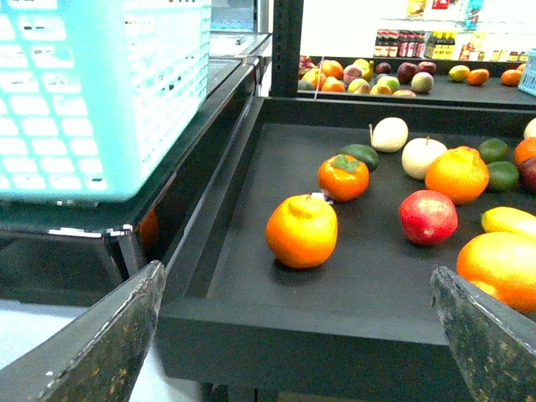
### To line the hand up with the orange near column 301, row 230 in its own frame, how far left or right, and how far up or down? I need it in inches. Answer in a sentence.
Aligning the claw with the orange near column 301, row 230 in the gripper's own frame takes 1.4 in to the right and 6.9 in down.

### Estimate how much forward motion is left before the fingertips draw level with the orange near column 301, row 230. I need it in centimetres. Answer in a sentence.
The axial distance from the jaws to the orange near column 301, row 230 is 27.6 cm.

